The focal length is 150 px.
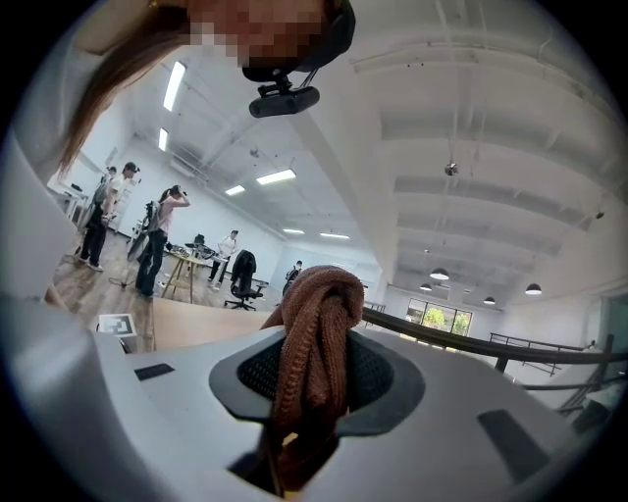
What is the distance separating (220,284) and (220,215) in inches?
130.94

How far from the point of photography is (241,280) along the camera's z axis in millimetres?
2479

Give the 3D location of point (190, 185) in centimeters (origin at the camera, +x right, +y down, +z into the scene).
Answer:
(-483.7, -252.8, 431.6)

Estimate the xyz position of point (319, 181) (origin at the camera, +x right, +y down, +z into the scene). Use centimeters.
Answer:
(2.3, -198.6, 394.3)

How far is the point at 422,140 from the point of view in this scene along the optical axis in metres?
1.779

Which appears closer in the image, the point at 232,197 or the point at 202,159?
the point at 202,159

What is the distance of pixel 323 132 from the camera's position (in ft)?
3.344

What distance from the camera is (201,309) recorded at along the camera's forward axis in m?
0.568

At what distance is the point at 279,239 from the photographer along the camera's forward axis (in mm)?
7729

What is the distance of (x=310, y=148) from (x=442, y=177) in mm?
2834

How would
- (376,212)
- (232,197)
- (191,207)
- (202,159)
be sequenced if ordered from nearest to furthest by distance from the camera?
(376,212)
(202,159)
(191,207)
(232,197)

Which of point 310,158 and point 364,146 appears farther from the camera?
point 310,158

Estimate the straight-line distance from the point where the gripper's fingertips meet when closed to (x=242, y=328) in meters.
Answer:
0.662

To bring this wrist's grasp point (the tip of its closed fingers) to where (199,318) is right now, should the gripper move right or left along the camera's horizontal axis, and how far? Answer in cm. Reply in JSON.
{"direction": "left", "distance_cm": 48.9}

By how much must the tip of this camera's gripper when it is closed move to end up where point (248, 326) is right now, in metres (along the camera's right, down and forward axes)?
(-0.332, 0.310, 0.533)

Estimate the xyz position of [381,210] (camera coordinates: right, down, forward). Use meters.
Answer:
(1.238, -0.833, 2.752)

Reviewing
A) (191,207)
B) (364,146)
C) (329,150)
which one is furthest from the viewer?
(191,207)

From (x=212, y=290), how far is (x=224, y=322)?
3268 millimetres

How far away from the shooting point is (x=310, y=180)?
157.89 inches

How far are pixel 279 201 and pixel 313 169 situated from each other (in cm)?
277.9

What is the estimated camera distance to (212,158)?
366.5cm

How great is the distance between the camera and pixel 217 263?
3.800 metres

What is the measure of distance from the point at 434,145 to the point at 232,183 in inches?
260.48

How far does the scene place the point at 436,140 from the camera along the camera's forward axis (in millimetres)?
1634

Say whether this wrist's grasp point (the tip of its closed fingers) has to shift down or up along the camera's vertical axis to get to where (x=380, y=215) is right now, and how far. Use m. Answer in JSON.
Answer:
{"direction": "up", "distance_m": 0.789}

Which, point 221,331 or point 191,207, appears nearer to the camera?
point 221,331

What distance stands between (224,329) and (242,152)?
461.9cm
